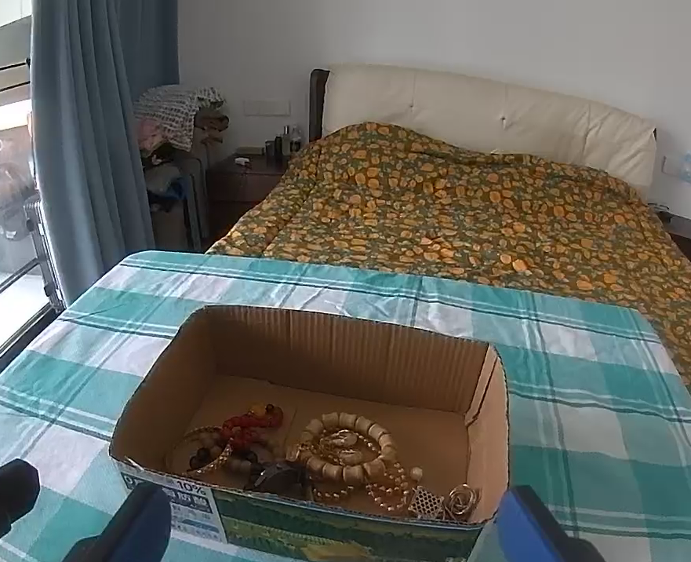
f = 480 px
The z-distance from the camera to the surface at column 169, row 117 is 212.9 centimetres.
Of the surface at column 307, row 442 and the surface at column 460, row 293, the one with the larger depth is the surface at column 460, row 293.
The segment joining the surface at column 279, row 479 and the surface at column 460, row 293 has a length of 43.0 centimetres.
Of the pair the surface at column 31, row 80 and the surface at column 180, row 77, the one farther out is the surface at column 180, row 77.
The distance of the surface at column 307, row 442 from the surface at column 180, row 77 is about 256.9 centimetres.
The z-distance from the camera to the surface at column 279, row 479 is 35.3 centimetres.
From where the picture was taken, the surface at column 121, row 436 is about 32.9 centimetres away.
